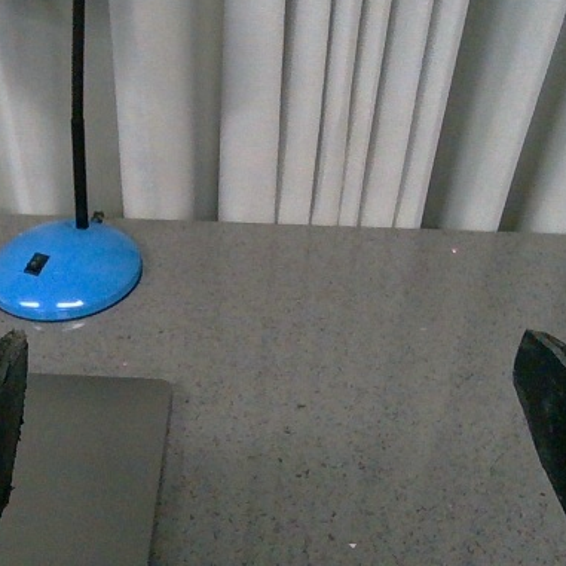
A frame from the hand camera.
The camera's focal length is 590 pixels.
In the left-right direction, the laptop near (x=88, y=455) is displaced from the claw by 88 mm left.
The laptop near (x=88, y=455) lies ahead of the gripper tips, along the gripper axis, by 168 mm.
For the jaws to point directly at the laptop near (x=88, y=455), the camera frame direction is down.
